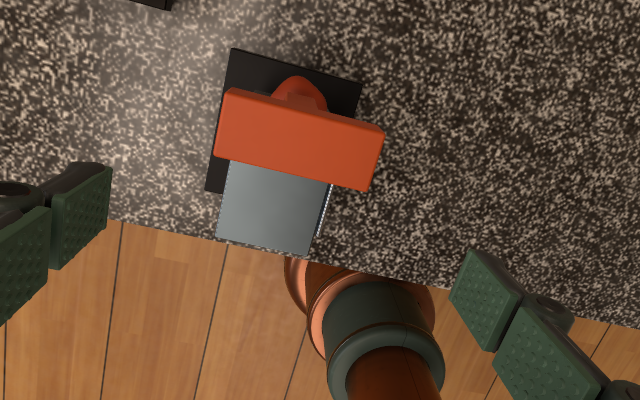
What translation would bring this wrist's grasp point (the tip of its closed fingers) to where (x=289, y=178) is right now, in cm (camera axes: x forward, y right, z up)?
(21.5, -1.7, 3.4)

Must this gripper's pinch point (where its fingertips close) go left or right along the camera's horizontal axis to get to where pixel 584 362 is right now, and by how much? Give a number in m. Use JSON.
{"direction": "right", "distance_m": 0.082}

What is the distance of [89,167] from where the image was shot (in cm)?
14.5

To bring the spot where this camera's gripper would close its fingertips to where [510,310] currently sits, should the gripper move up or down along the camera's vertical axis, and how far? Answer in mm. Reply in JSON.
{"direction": "down", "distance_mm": 23}

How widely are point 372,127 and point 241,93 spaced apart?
75mm

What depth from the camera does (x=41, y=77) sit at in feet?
1.800

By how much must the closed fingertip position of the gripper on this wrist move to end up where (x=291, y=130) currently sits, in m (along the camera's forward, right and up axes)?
(0.066, -0.005, 0.052)

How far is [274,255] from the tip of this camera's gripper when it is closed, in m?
1.542

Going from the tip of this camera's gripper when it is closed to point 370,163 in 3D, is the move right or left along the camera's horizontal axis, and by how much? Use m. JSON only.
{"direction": "right", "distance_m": 0.038}

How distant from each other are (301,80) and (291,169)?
13.1cm

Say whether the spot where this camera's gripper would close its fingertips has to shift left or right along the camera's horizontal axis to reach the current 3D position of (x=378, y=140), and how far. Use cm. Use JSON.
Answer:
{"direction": "right", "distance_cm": 4.2}

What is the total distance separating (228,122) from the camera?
0.231 m

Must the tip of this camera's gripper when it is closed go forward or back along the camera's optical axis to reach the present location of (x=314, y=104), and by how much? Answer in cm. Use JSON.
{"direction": "forward", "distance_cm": 14.6}

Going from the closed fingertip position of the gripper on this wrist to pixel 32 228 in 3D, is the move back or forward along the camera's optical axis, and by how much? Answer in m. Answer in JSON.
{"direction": "back", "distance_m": 0.060}

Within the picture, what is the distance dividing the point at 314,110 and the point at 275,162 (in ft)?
0.123

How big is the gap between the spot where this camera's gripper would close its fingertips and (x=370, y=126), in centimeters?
10.4

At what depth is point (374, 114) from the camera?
592mm

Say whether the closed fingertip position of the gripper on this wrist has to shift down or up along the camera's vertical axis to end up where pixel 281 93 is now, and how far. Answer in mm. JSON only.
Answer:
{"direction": "up", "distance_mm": 99}

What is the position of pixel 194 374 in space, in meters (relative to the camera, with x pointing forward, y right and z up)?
(1.869, -0.539, -0.750)

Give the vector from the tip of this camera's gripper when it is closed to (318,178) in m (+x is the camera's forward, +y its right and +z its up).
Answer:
(0.076, 0.009, 0.027)
